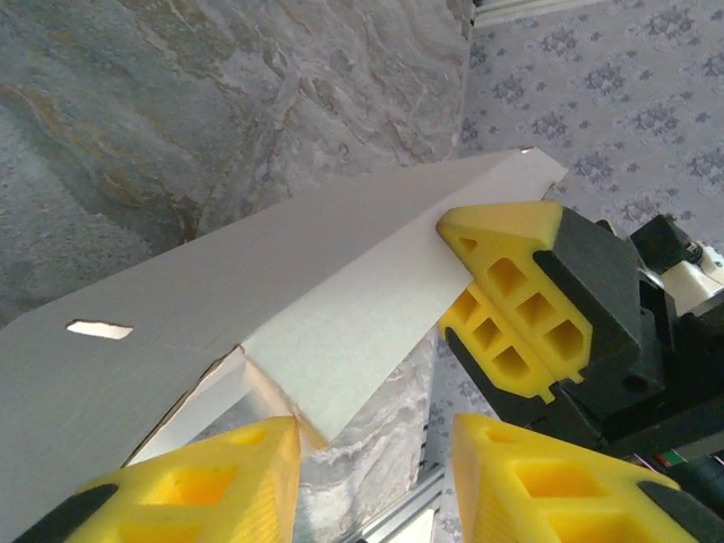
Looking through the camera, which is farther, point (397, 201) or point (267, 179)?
point (267, 179)

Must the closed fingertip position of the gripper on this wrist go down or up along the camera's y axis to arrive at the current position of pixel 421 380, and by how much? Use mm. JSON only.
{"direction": "down", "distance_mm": 116}

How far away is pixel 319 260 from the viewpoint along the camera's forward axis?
13.2 centimetres

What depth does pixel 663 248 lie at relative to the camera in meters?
0.19

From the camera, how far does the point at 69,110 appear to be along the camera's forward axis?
0.805 feet

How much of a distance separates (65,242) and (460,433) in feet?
0.85

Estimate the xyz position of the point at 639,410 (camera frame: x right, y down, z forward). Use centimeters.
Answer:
(7.5, 3.8, 12.1)

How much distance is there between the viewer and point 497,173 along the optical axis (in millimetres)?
196

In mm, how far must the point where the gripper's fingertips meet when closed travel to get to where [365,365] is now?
16

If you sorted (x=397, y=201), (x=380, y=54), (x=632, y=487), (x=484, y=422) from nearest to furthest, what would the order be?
(x=632, y=487) < (x=484, y=422) < (x=397, y=201) < (x=380, y=54)

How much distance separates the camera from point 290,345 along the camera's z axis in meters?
0.10

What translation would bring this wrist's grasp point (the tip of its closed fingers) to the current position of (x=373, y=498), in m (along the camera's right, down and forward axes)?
(0.007, 0.252, 0.468)

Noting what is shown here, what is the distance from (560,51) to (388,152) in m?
0.33

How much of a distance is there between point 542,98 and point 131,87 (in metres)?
0.55

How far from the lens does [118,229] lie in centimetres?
27.5

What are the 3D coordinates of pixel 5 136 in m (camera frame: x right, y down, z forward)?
(-0.186, -0.070, 0.225)

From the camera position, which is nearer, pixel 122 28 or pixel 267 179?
pixel 122 28

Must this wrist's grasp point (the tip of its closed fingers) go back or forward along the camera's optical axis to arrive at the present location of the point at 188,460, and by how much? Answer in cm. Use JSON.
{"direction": "back", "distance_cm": 2.2}

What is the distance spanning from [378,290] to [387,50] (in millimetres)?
420

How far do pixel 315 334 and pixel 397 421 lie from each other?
1.694ft

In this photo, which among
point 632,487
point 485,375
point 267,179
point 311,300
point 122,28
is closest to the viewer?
point 632,487

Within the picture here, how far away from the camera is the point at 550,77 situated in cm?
62.0

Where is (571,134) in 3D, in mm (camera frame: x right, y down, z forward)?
(279, -189, 602)

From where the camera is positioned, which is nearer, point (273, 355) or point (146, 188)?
point (273, 355)

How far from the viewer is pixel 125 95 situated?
0.27 metres

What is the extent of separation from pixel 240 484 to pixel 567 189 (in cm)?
63.3

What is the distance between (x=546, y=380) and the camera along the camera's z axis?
130 millimetres
